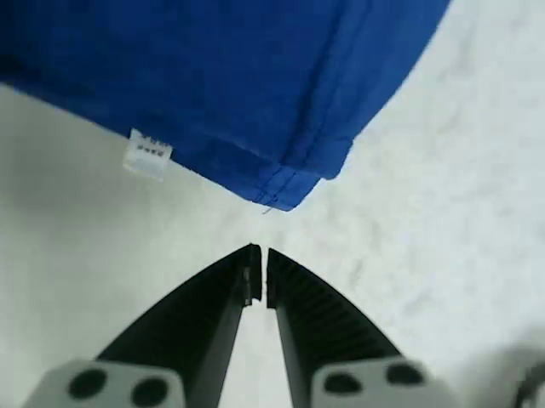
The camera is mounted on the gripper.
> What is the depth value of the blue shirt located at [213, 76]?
13.7 centimetres.
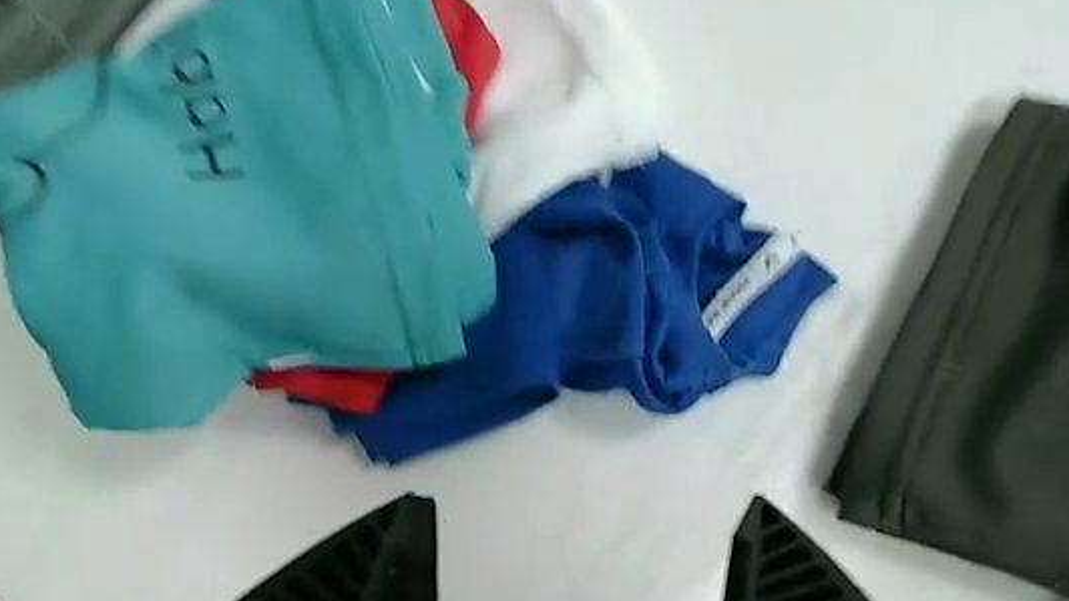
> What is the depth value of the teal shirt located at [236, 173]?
30.6 centimetres.
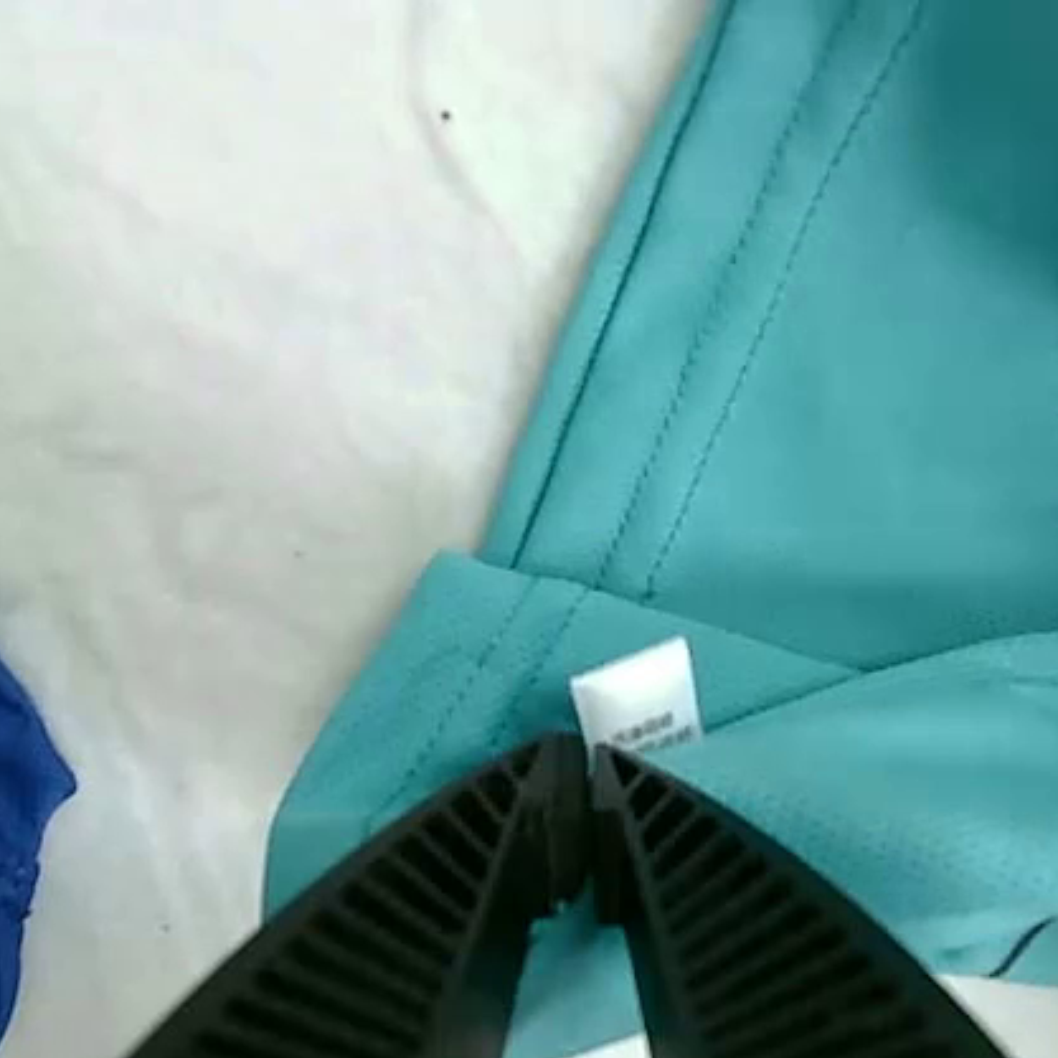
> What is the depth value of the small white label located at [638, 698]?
15.8 centimetres.
